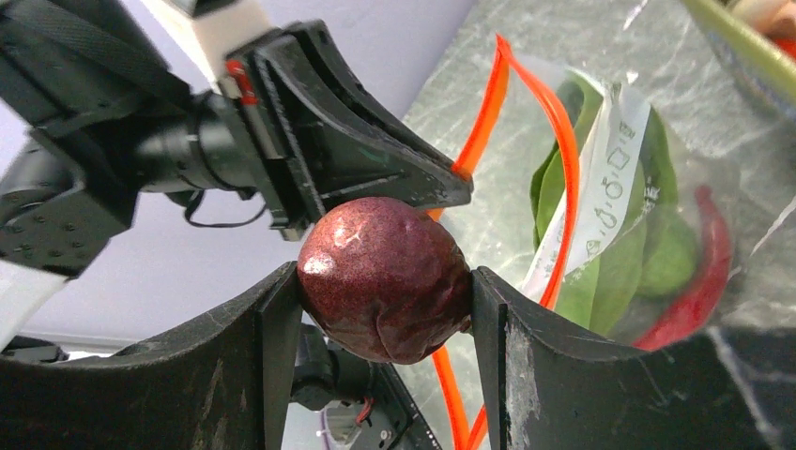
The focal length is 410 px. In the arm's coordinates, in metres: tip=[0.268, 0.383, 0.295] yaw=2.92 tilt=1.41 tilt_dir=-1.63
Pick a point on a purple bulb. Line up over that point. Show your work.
Purple bulb: pixel (386, 281)
Spot straight below the gripper: (389, 274)
Error right in the image ≈ 0.019 m
Error up in the image ≈ -0.012 m
Image right, in the arm's axes = (cos(yaw), sin(yaw)) = (cos(2.92), sin(2.92)) = (-0.976, 0.220)
Image up, in the arm's axes = (-sin(yaw), cos(yaw)) = (-0.220, -0.976)
Move = error right × image right + error up × image up = 0.019 × (-0.976, 0.220) + (-0.012) × (-0.220, -0.976) = (-0.016, 0.016) m
Target = tip + move = (0.268, 0.383) + (-0.016, 0.016) = (0.252, 0.399) m
Length of the move = √((-0.016)² + 0.016²) = 0.023 m
Lined up to begin with (within 0.02 m)? 0.023 ≥ 0.02, so no
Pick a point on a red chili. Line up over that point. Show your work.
Red chili: pixel (717, 273)
Spot straight below the gripper: (389, 274)
Error right in the image ≈ 0.067 m
Error up in the image ≈ 0.055 m
Image right, in the arm's axes = (cos(yaw), sin(yaw)) = (cos(2.92), sin(2.92)) = (-0.976, 0.220)
Image up, in the arm's axes = (-sin(yaw), cos(yaw)) = (-0.220, -0.976)
Move = error right × image right + error up × image up = 0.067 × (-0.976, 0.220) + 0.055 × (-0.220, -0.976) = (-0.077, -0.039) m
Target = tip + move = (0.268, 0.383) + (-0.077, -0.039) = (0.191, 0.344) m
Length of the move = √((-0.077)² + (-0.039)²) = 0.086 m
Lined up to begin with (within 0.02 m)? 0.086 ≥ 0.02, so no
